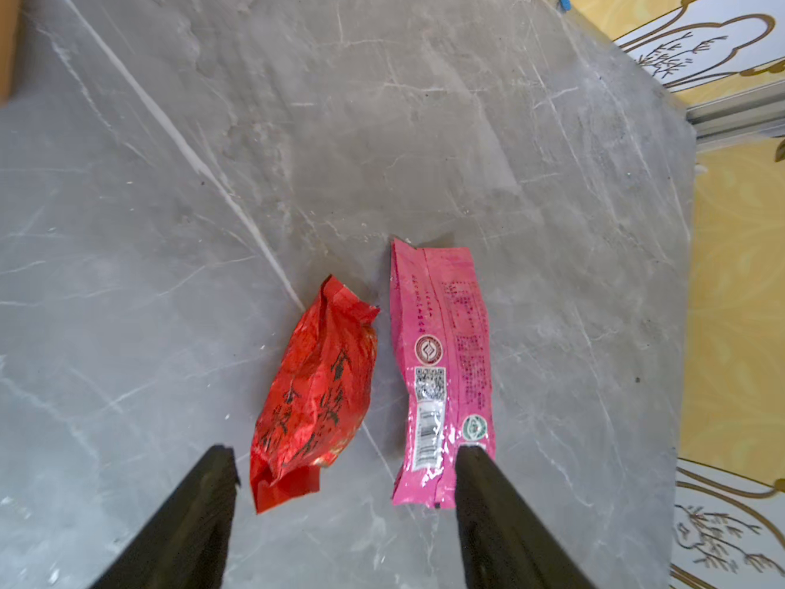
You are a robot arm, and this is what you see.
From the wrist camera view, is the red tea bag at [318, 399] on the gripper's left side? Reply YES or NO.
YES

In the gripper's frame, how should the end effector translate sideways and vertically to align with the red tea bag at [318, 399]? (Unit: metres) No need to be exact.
The gripper should go 0.01 m to the left and 0.05 m down.

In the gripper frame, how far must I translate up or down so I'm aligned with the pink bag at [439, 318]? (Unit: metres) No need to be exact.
In gripper coordinates, the vertical correction needed to align with the pink bag at [439, 318] is 0.05 m down.

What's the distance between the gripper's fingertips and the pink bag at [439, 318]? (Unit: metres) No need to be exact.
The gap is 0.14 m.

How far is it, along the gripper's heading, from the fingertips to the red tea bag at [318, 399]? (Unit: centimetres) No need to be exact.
6 cm.

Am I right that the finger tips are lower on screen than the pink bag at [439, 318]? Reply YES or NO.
YES.

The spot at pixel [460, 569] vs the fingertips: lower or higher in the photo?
In the photo, the spot at pixel [460, 569] appears lower than the fingertips.

